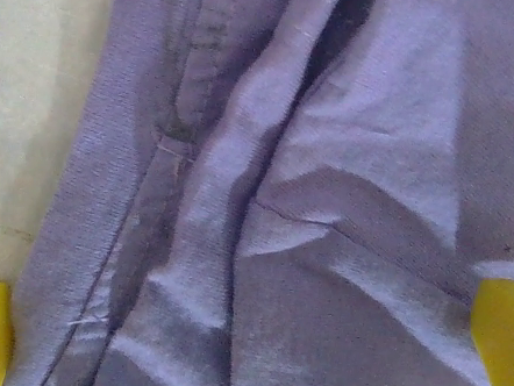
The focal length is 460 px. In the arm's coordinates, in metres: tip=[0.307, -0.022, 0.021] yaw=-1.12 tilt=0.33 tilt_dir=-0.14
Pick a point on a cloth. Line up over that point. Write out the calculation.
Cloth: at (349, 119)
Going straight down, the gripper lands at: (240, 293)
Error right in the image ≈ 0.022 m
Error up in the image ≈ 0.037 m
Image right, in the arm's axes = (cos(yaw), sin(yaw)) = (cos(-1.12), sin(-1.12)) = (0.436, -0.900)
Image up, in the arm's axes = (-sin(yaw), cos(yaw)) = (0.900, 0.436)
Move = error right * image right + error up * image up = 0.022 * (0.436, -0.900) + 0.037 * (0.900, 0.436) = (0.043, -0.004) m
New position = tip + move = (0.307, -0.022) + (0.043, -0.004) = (0.350, -0.026) m
Distance to move = sqrt(0.043^2 + (-0.004)^2) = 0.043 m
Lined up already (within 0.02 m)? 0.043 >= 0.02, so no
